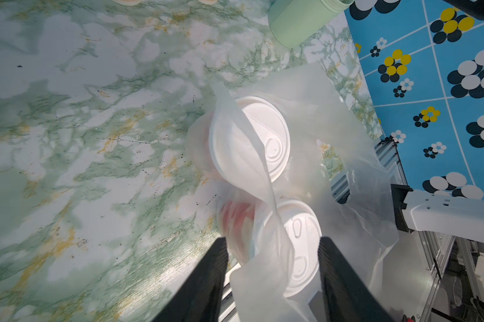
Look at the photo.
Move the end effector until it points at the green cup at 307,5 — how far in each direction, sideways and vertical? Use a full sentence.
Before approaching the green cup at 307,5, the arm must first move 3.0 inches to the right and 5.2 inches up.
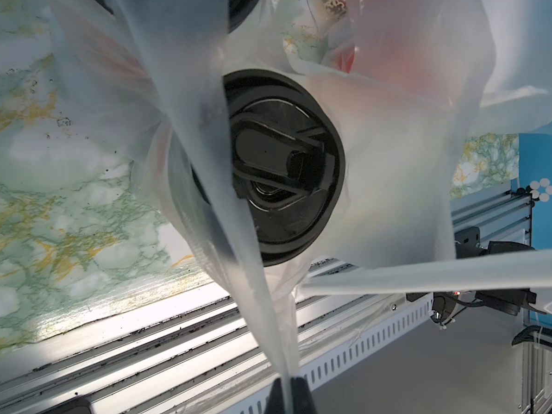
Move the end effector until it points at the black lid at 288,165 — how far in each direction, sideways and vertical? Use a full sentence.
Before approaching the black lid at 288,165, the arm must first move 0.1 inches to the right and 1.7 inches up.
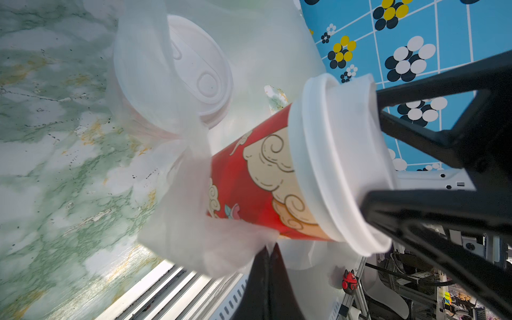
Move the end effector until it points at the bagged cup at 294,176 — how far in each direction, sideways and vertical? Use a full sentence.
Before approaching the bagged cup at 294,176, the arm must first move 0.5 inches to the right and 1.6 inches up.
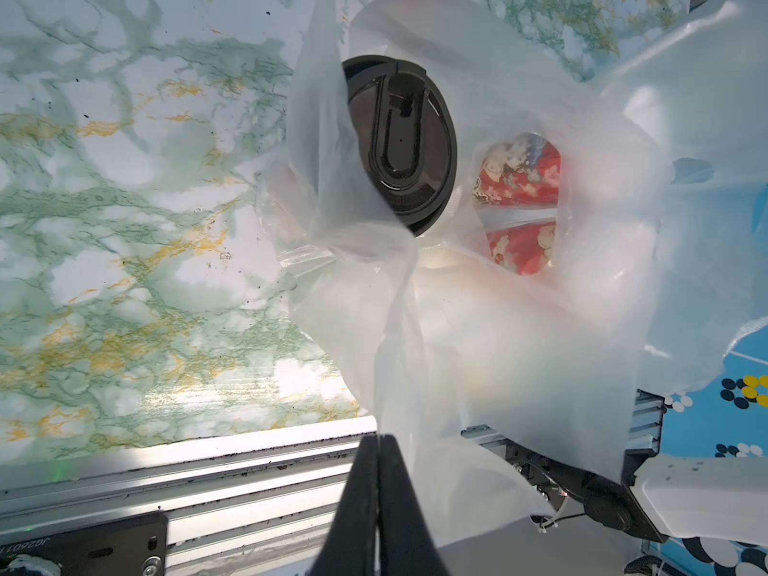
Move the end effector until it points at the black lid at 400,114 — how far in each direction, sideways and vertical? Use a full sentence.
Before approaching the black lid at 400,114, the arm must first move 0.6 inches to the right and 3.2 inches up.
